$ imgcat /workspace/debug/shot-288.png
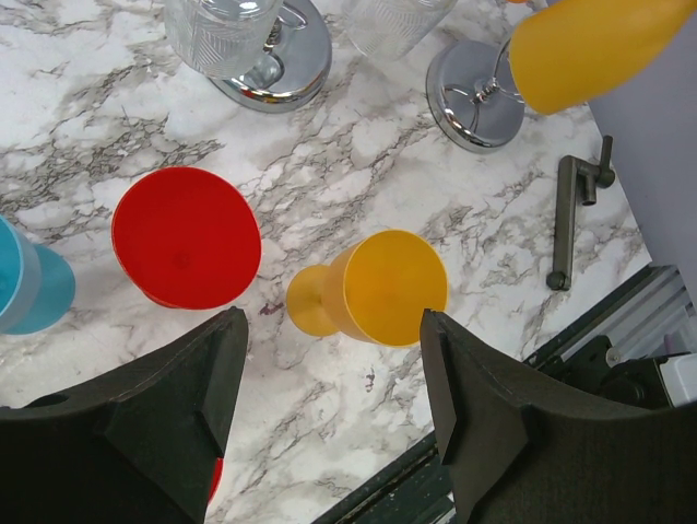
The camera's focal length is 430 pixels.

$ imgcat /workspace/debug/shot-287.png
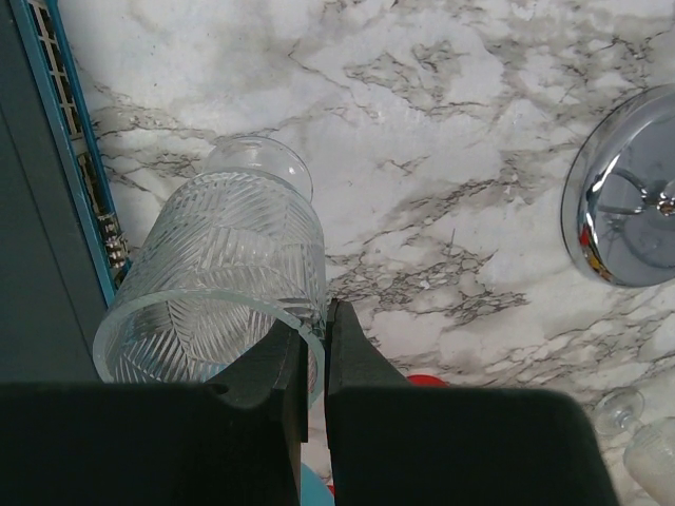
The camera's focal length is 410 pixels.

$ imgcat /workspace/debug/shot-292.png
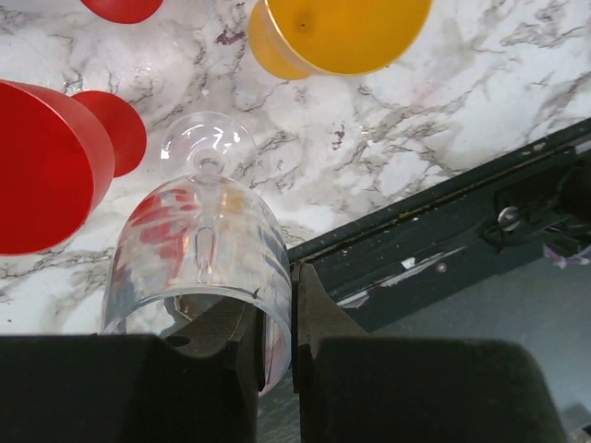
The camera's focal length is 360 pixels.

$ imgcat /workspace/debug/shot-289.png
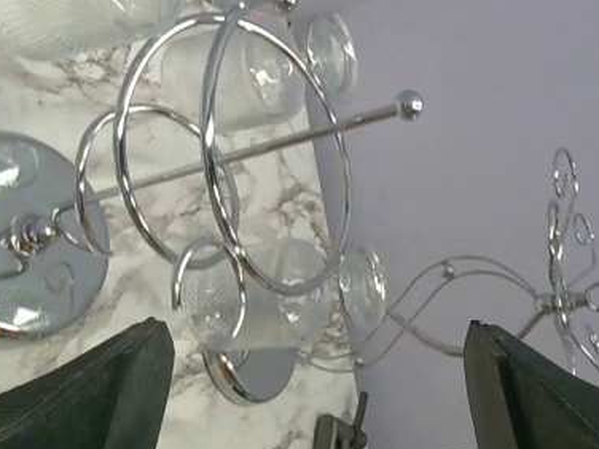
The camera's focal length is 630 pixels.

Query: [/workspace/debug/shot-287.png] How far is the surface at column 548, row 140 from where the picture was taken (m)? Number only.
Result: 0.28
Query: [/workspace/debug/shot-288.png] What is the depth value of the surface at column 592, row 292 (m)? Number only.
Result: 0.61
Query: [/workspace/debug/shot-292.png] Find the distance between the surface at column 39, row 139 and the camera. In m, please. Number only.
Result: 0.17
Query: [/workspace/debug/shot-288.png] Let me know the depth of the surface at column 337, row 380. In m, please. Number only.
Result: 0.45
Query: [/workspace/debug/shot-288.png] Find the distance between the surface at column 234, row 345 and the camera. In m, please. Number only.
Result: 0.13
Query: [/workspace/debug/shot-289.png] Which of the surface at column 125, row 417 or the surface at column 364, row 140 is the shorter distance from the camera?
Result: surface at column 125, row 417
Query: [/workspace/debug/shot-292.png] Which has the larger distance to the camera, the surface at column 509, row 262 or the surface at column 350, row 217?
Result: surface at column 509, row 262
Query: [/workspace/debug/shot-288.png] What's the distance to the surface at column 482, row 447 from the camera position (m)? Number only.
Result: 0.08
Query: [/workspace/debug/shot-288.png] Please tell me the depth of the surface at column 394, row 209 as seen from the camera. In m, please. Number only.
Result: 0.50
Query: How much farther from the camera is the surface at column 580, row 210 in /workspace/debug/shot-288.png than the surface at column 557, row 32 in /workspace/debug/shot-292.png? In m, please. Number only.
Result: 0.26
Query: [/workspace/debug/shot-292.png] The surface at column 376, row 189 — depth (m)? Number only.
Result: 0.39
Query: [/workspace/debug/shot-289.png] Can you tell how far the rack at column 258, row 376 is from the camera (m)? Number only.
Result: 0.64
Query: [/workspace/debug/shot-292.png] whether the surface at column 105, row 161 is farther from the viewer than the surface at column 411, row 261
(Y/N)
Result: N
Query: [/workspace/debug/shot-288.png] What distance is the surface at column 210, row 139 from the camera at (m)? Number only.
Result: 0.43
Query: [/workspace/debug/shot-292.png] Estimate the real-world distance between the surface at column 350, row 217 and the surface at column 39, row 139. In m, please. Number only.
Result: 0.29
